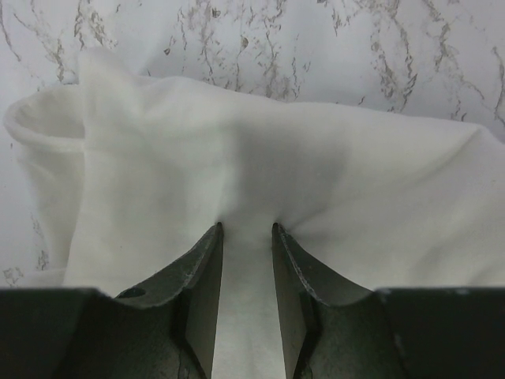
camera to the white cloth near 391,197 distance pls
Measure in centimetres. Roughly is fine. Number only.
14
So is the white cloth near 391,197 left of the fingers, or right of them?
right
